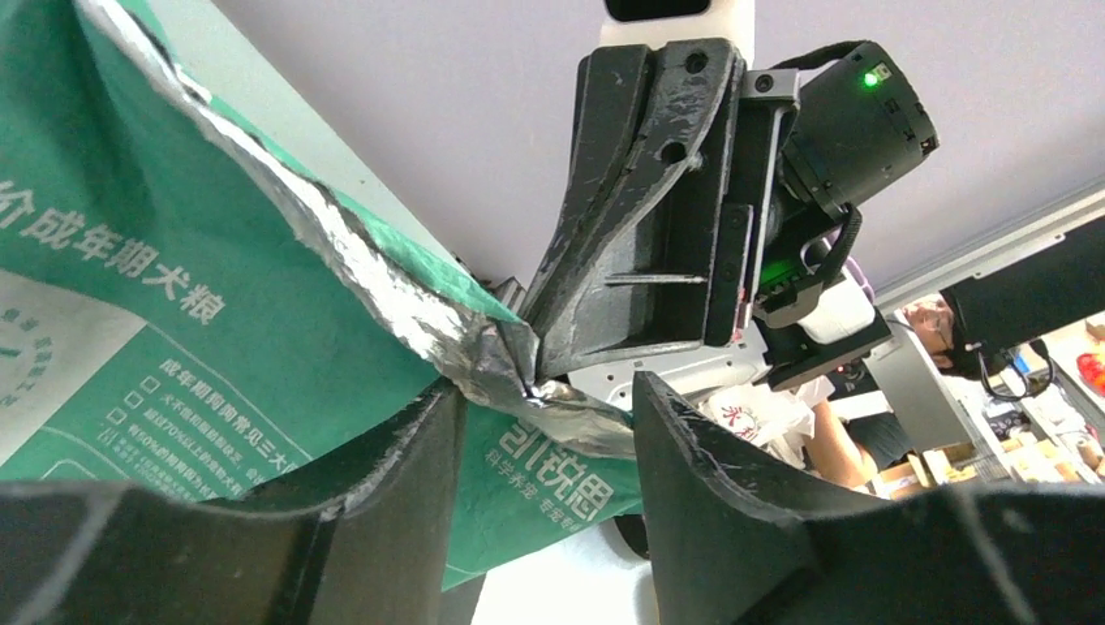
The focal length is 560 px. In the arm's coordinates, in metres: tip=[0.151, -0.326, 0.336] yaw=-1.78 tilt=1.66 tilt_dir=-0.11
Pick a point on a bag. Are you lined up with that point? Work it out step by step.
Bag: pixel (201, 363)
Spot straight below the gripper: (550, 384)
Gap right in the image ≈ -0.066 m
Gap up in the image ≈ 0.006 m
Image right, in the arm's axes = (cos(yaw), sin(yaw)) = (cos(-1.78), sin(-1.78)) = (-0.208, -0.978)
Image up, in the arm's axes = (-sin(yaw), cos(yaw)) = (0.978, -0.208)
Move = gap right * image right + gap up * image up = -0.066 * (-0.208, -0.978) + 0.006 * (0.978, -0.208) = (0.020, 0.063) m
New position = tip + move = (0.151, -0.326) + (0.020, 0.063) = (0.171, -0.263) m
Distance to move = sqrt(0.020^2 + 0.063^2) = 0.066 m
Lined up (within 0.02 m)? 0.066 >= 0.02, so no
